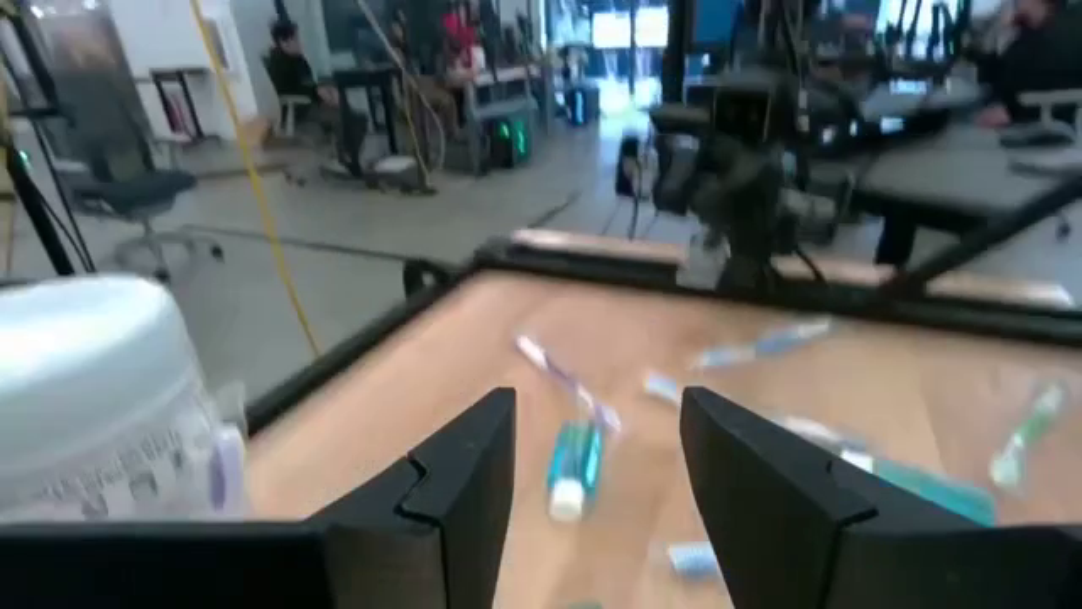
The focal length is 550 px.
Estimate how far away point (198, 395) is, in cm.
24.0
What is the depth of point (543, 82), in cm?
530.7
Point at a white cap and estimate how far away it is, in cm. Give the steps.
Pixel: (568, 493)
Endpoints: (567, 479), (567, 521)
Size in the image = 521 - 479 = 42 px
Physical size ≈ 3.0 cm
Distance from the camera = focal length × physical size / size in the image = 550 × 3.0 / 42 = 39.3 cm
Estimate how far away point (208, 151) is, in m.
5.332
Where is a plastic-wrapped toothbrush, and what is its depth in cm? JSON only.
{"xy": [602, 413], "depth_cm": 48.8}
